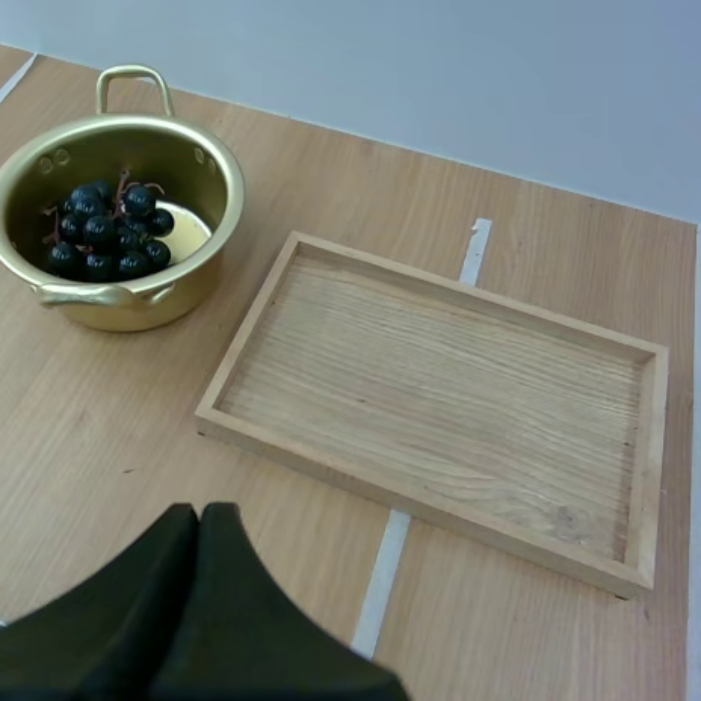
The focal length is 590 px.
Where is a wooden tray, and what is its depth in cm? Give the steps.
Location: (484, 414)
Endpoints: (244, 319), (659, 478)
Apparent size = √((659 − 244)² + (478 − 319)²) = 444 px
True size ≈ 26.2 cm
Depth = focal length × true size / apparent size = 590 × 26.2 / 444 = 34.8 cm
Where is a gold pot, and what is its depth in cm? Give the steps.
Location: (162, 150)
Endpoints: (47, 132), (201, 300)
Apparent size = √((201 − 47)² + (300 − 132)²) = 228 px
True size ≈ 16.2 cm
Depth = focal length × true size / apparent size = 590 × 16.2 / 228 = 41.9 cm
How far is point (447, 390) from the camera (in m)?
0.376
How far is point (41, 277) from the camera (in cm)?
34.0
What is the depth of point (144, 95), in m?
0.542
